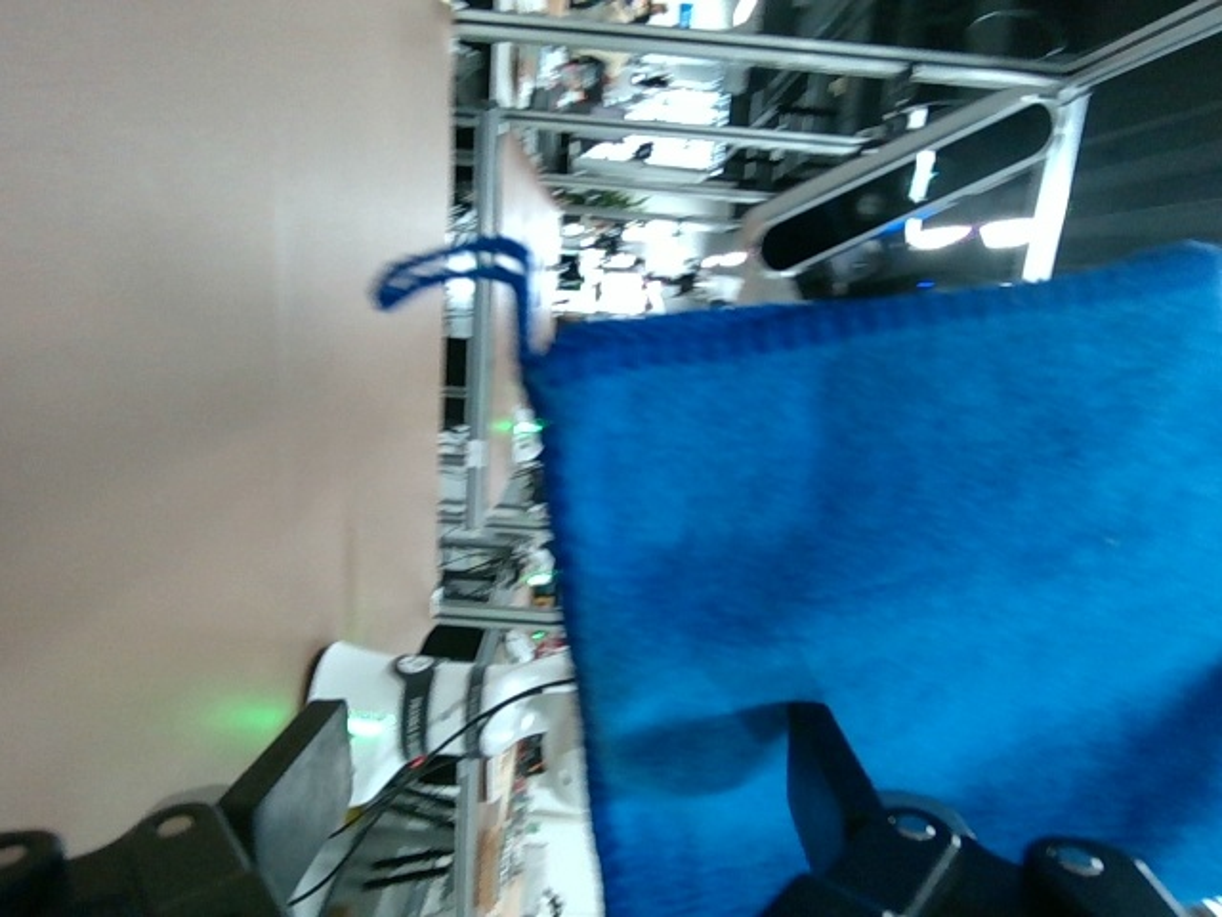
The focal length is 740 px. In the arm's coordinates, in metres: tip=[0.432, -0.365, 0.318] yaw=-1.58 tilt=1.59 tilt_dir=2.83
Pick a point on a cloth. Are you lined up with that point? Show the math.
Cloth: pixel (927, 514)
Where the gripper would land, going straight down: (570, 746)
Error right in the picture ≈ 0.063 m
Error up in the picture ≈ 0.003 m
Picture right, in the arm's axes = (cos(yaw), sin(yaw)) = (cos(-1.58), sin(-1.58)) = (-0.009, -1.000)
Picture up, in the arm's axes = (-sin(yaw), cos(yaw)) = (1.000, -0.009)
Move = error right * picture right + error up * picture up = 0.063 * (-0.009, -1.000) + 0.003 * (1.000, -0.009) = (0.002, -0.063) m
Target = tip + move = (0.432, -0.365) + (0.002, -0.063) = (0.434, -0.428) m
Distance to move = sqrt(0.002^2 + (-0.063)^2) = 0.063 m
Lined up (within 0.02 m)? 0.063 >= 0.02, so no
